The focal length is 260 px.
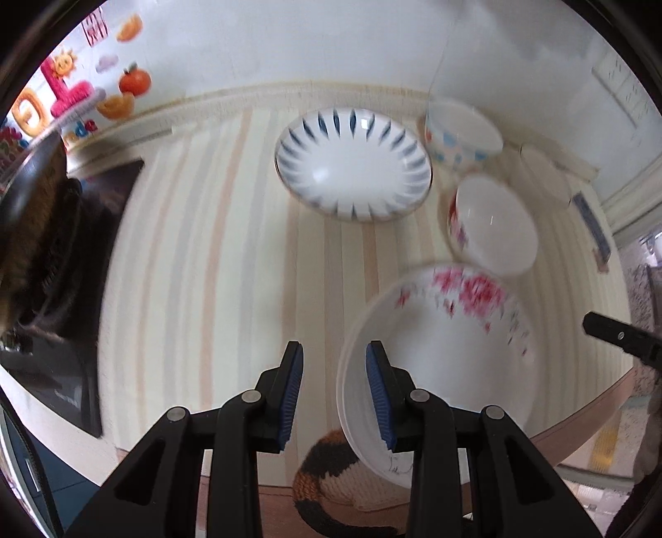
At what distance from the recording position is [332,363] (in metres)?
0.21

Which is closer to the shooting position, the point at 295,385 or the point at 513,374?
the point at 295,385

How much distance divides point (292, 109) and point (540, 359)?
477mm

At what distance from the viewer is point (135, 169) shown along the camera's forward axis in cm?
26.1

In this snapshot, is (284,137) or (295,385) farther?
(284,137)

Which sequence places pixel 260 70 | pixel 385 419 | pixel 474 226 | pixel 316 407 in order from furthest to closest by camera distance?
pixel 260 70 > pixel 474 226 > pixel 316 407 > pixel 385 419

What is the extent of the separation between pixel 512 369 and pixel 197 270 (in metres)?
0.34

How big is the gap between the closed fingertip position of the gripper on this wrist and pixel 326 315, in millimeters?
96

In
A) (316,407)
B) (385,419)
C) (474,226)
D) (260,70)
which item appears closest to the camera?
(385,419)

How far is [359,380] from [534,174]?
0.45 m

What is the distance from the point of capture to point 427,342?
217mm

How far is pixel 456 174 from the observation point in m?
0.29

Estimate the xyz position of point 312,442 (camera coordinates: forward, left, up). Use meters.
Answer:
(0.190, 0.018, -0.141)

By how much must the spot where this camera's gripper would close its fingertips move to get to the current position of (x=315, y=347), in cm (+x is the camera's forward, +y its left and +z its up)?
(8.7, 1.5, -2.3)

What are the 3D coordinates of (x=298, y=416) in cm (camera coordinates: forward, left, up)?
(19.7, 3.0, -11.8)

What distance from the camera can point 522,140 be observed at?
1.160ft

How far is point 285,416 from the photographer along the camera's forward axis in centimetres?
7.3

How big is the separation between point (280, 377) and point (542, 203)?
44.8cm

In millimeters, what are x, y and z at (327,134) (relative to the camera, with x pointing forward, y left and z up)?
(296, 8, 191)

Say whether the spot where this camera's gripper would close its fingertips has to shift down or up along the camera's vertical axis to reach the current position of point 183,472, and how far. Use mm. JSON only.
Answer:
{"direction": "down", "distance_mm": 17}

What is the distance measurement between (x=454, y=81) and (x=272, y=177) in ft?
1.15

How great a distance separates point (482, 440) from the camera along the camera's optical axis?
2.30 inches

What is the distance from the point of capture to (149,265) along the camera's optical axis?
0.23 m

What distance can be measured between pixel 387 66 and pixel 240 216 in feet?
1.07

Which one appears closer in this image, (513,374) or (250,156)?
(513,374)

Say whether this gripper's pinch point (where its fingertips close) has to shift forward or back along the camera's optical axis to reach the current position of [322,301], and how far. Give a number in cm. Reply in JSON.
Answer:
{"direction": "forward", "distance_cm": 10.0}

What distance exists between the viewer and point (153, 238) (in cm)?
23.9
